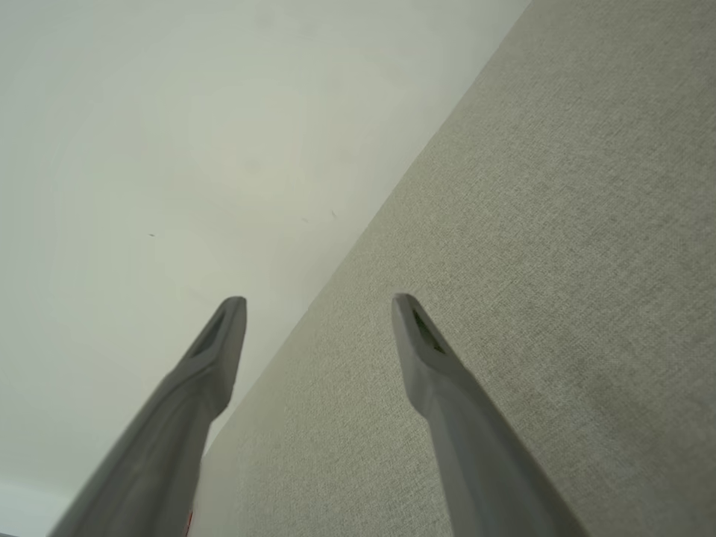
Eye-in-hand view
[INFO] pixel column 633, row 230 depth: 17.0cm
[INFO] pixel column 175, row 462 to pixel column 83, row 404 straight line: 97.8cm
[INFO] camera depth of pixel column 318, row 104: 52.6cm
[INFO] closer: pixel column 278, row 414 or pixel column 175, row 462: pixel column 175, row 462
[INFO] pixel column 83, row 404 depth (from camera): 77.9cm
